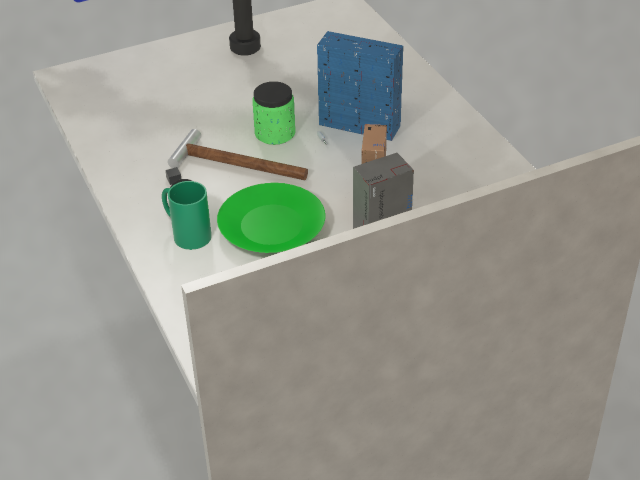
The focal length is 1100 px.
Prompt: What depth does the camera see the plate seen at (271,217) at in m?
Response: 2.17 metres or so.

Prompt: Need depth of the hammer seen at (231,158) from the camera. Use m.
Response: Looks like 2.28 metres.

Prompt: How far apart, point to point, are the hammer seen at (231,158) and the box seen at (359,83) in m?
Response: My estimate is 0.31 metres.

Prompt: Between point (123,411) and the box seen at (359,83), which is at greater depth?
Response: point (123,411)

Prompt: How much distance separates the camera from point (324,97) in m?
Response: 2.35 metres or so.

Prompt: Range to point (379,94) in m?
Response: 2.29 metres.

